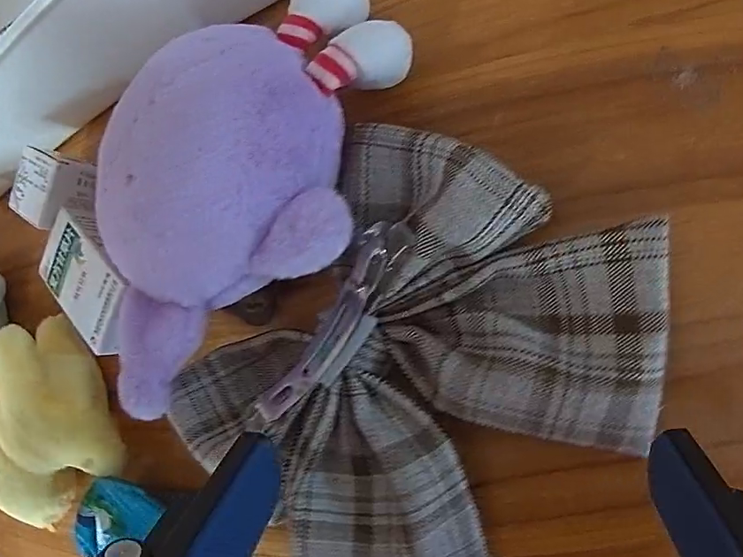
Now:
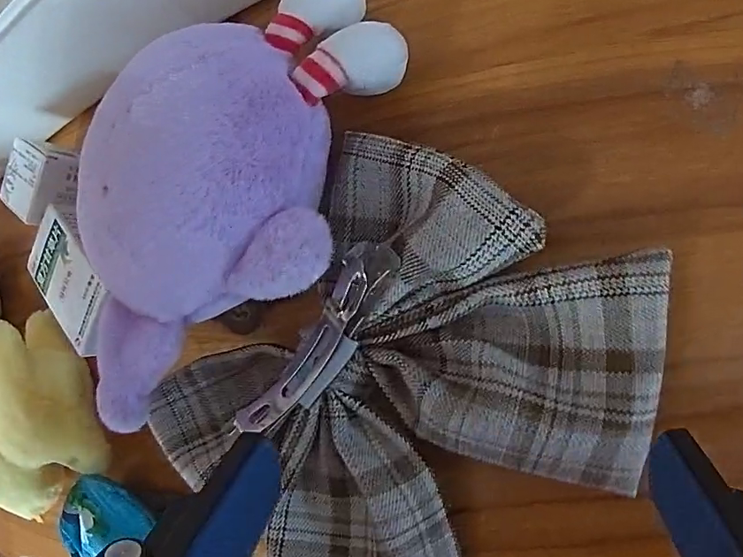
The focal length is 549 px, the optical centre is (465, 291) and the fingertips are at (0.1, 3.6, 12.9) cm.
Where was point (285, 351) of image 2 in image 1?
[304, 334]
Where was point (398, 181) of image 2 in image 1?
[409, 166]
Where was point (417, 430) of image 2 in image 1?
[435, 402]
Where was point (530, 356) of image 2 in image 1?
[541, 325]
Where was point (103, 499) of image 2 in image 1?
[119, 500]
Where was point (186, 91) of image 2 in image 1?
[208, 82]
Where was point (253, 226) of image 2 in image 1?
[277, 206]
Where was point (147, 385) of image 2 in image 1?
[170, 372]
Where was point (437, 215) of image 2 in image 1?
[449, 193]
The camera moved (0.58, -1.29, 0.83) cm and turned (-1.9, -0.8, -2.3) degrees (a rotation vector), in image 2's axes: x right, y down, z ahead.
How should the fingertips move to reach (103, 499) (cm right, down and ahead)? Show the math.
In image 1: (119, 500)
Lens distortion: too large to triangulate
Depth by eye: about 17.3 cm
Right of the camera: about -14.5 cm
Down from the camera: about 8.4 cm
Offset = (right, down, depth) - fingertips = (-14.5, 8.4, 17.3) - (0.1, 3.6, 12.9) = (-14.6, 4.8, 4.4) cm
Between the fingers? no
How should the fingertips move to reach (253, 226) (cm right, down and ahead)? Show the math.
In image 1: (277, 206)
Lens distortion: small
Corrected for the turn = (277, 206) rotated by (1.9, 0.8, 2.3) degrees = (288, 180)
Disparity in y = 180 - 226 = -46 px
Pixels from centre = 180 - 291 = -111 px
Depth = (focal length * move down - pixels from centre * move ahead) / disparity = (549 * (-1.29) - (-111) * 0.83) / (-46) = (-708.21 - (-92.13)) / (-46) = -616.08 / (-46) = 13.4 cm
Right of the camera: about -5.5 cm
Down from the camera: about -1.7 cm
Offset = (right, down, depth) - fingertips = (-5.5, -1.7, 13.4) - (0.1, 3.6, 12.9) = (-5.6, -5.3, 0.5) cm
Between the fingers? no
